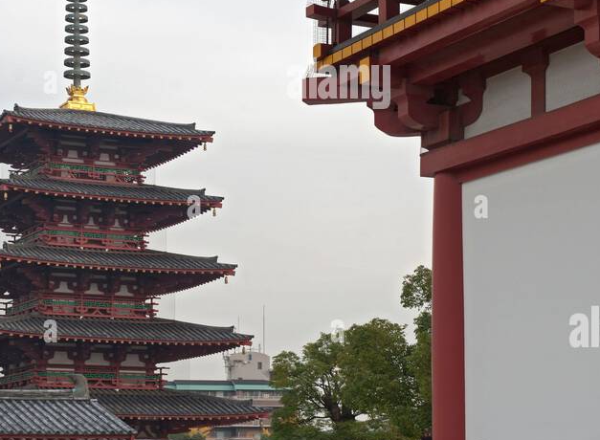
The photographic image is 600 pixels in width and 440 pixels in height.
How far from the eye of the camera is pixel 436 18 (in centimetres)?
1351

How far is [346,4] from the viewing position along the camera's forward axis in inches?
599

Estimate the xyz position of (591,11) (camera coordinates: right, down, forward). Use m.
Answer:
(2.42, -1.72, 12.10)

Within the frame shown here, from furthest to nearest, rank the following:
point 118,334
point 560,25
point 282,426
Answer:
point 118,334
point 282,426
point 560,25

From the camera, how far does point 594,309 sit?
12909 millimetres

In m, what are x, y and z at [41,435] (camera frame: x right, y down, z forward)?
(-7.76, 6.46, 45.11)

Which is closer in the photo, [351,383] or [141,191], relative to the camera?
[351,383]

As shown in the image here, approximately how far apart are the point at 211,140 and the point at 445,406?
53.2m

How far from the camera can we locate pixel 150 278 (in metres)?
61.8

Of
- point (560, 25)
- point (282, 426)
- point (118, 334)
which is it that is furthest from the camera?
point (118, 334)

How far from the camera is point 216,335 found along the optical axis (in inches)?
2401

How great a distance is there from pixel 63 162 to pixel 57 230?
3.30m

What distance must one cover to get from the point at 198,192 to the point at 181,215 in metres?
1.23

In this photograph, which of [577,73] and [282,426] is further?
[282,426]

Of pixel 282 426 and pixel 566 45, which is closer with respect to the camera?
pixel 566 45

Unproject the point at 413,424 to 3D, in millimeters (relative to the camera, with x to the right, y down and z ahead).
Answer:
(3719, 6650, 48613)

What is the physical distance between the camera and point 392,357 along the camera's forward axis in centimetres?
4862

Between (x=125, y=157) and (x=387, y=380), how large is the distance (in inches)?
839

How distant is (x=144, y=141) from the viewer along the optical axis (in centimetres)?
6408

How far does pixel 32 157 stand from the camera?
6425 cm

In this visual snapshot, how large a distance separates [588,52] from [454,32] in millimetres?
1243

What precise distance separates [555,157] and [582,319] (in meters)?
1.58

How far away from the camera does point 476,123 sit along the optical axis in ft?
48.6
